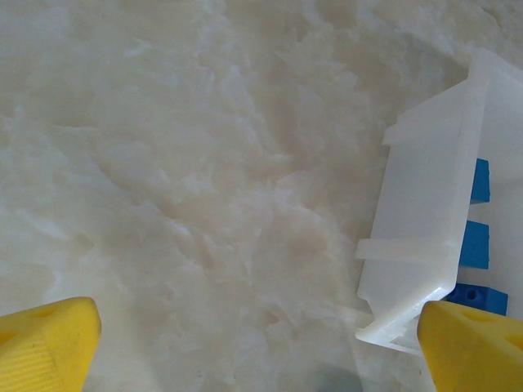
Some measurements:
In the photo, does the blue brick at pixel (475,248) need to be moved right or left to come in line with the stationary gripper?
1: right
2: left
2
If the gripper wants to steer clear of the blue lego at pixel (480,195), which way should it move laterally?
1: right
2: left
2
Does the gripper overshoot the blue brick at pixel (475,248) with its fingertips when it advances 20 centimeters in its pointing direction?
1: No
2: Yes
2
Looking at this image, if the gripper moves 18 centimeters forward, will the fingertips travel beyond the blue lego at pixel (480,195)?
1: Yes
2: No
1
